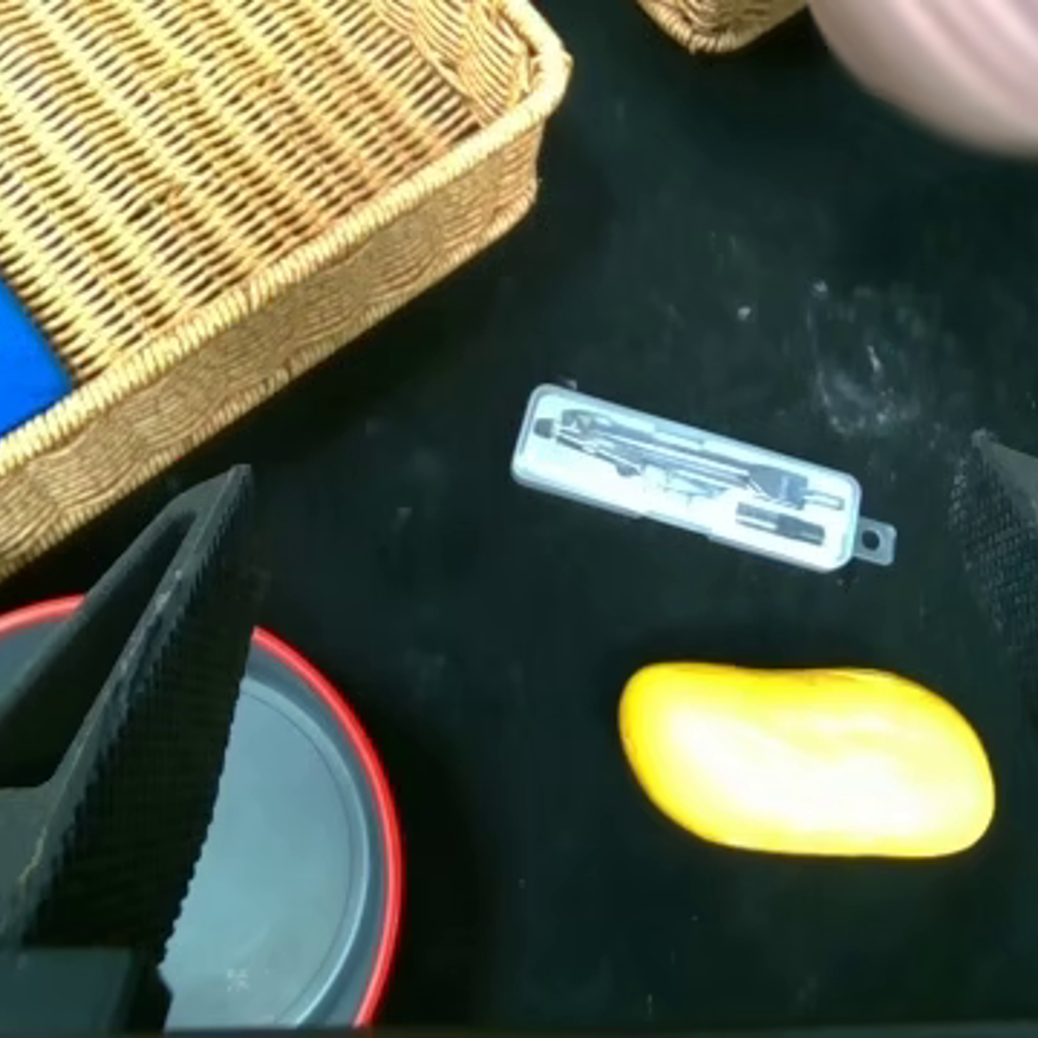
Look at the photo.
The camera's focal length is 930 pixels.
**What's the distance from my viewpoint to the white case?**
33.2 cm

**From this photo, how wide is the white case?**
3.7 cm

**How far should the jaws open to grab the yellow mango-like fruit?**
5.5 cm

